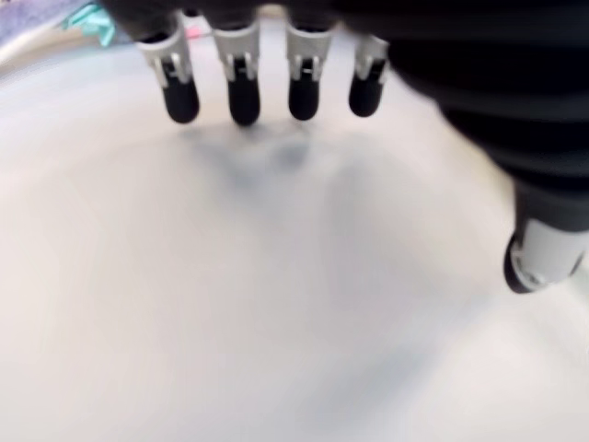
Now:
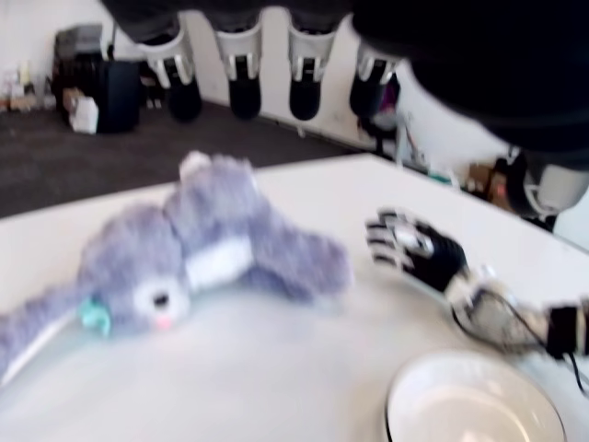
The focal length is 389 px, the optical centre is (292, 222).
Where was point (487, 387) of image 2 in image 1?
out of view
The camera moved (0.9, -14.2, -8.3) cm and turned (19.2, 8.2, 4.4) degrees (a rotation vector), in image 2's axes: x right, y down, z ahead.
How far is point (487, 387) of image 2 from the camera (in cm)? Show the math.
Match in image 1: out of view, so can't triangulate
Estimated depth ≈ 31.1 cm
